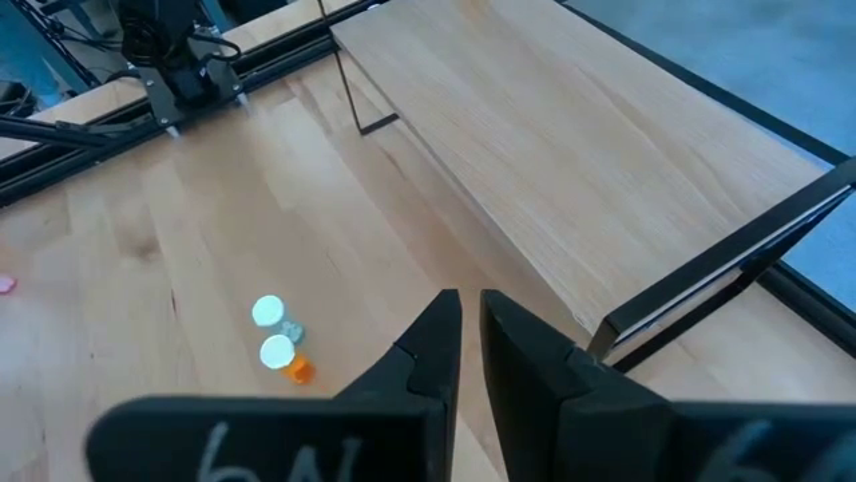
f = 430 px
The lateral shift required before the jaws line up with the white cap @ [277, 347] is 5.2 inches left.
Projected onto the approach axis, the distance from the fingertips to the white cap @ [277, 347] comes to 7.9 inches.
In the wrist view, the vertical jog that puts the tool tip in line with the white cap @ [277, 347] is 5.9 inches down.
